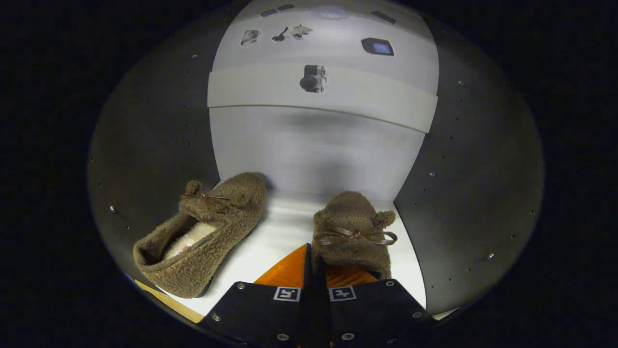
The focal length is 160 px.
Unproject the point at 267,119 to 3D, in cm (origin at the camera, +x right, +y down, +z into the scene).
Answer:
(-6.4, -9.8, 20.0)

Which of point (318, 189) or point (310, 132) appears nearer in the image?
point (310, 132)

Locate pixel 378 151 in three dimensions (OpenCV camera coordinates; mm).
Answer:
(97, -50, 218)

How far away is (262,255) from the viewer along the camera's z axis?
16.1cm

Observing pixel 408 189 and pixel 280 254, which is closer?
pixel 280 254

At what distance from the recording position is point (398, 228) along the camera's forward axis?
21.8 cm

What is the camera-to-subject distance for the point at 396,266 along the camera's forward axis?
155mm

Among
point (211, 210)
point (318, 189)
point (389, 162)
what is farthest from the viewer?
point (318, 189)

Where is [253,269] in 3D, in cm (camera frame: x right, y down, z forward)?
(-6.7, 11.4, 14.1)

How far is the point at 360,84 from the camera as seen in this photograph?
16.3 centimetres

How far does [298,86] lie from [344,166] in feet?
0.490

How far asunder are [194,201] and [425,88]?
0.337m

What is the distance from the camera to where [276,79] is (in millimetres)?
165

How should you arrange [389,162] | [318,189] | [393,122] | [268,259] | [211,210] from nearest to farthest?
[211,210] → [268,259] → [393,122] → [389,162] → [318,189]

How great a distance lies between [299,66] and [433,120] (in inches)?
8.24

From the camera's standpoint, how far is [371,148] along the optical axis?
0.217 m

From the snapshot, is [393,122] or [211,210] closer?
[211,210]

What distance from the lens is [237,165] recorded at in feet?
0.821

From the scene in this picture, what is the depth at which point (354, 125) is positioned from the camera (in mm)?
198

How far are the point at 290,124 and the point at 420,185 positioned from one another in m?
0.215

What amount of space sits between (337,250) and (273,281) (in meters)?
0.055

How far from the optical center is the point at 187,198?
131 millimetres

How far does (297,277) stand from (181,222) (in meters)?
0.129
